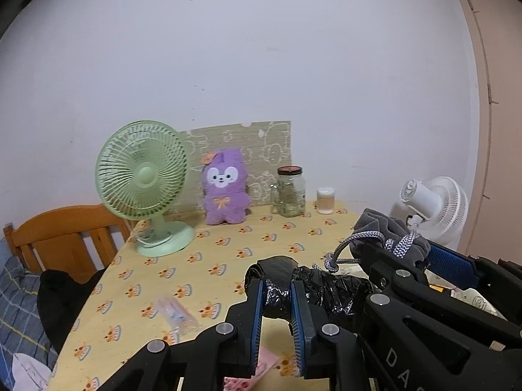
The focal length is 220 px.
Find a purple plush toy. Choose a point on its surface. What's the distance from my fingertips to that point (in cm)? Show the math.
Where the fingertips would meet: at (273, 286), depth ≈ 13.1 cm
Purple plush toy: at (223, 192), depth ≈ 60.9 cm
Ahead = object depth − fingertip depth = 60.9 − 13.1 = 47.8 cm
Right of the fingertips ≈ -14.0 cm
Down from the fingertips ≈ -13.4 cm
Distance = √(ahead² + right² + down²) = √(47.8² + (-14.0)² + (-13.4)²) = 51.6 cm
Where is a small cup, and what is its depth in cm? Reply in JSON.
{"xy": [325, 201], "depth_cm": 65.8}
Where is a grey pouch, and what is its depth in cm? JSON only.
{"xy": [384, 226], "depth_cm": 12.7}
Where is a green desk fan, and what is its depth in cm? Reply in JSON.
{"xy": [145, 185], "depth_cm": 39.2}
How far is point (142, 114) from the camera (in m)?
0.548
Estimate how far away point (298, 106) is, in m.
0.633
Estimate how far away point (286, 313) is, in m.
0.106
